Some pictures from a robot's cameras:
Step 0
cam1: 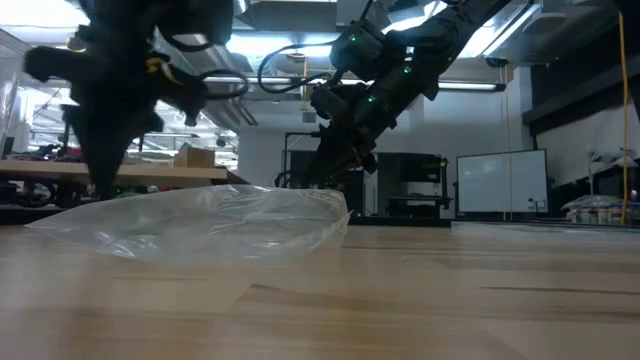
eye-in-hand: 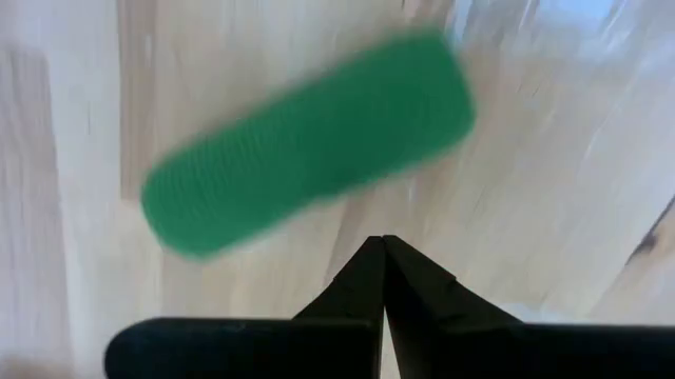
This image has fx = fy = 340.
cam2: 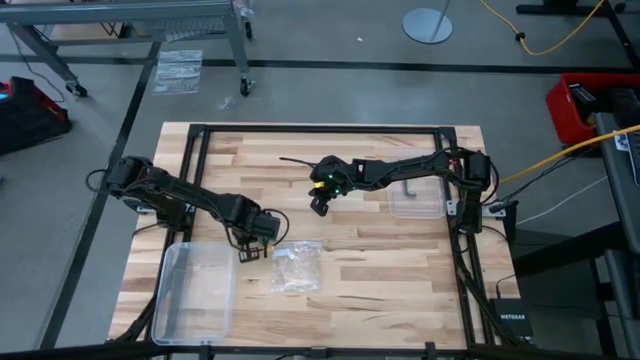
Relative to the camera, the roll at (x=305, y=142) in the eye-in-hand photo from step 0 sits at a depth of 10.7 cm.
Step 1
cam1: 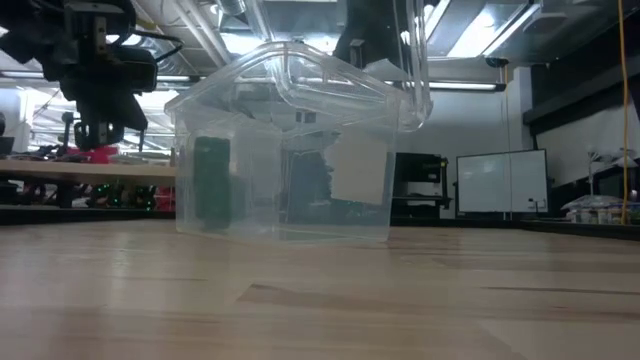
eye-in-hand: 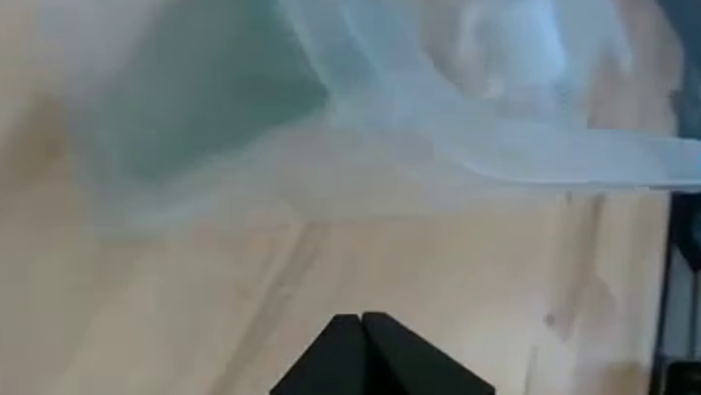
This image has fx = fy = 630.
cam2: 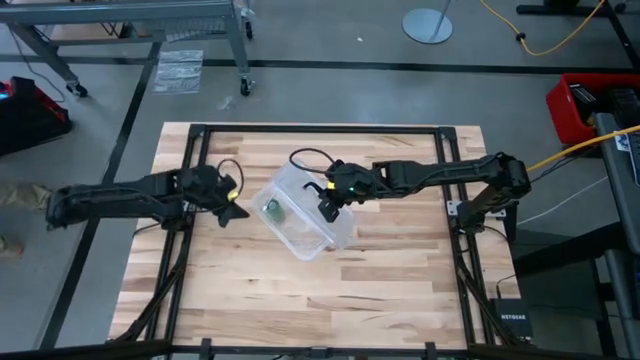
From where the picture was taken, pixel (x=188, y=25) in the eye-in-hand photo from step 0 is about 12.9 cm away.
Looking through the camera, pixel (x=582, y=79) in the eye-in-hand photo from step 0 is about 13.0 cm away.
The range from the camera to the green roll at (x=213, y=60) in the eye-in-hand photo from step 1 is 25.4 cm.
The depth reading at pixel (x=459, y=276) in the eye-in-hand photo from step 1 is 33.5 cm.
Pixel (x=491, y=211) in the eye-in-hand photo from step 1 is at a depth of 37.4 cm.
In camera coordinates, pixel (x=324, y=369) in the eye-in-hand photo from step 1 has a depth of 7.9 cm.
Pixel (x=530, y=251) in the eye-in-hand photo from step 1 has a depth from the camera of 39.2 cm.
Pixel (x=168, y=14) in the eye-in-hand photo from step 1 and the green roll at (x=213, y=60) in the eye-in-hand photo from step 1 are 2.5 cm apart.
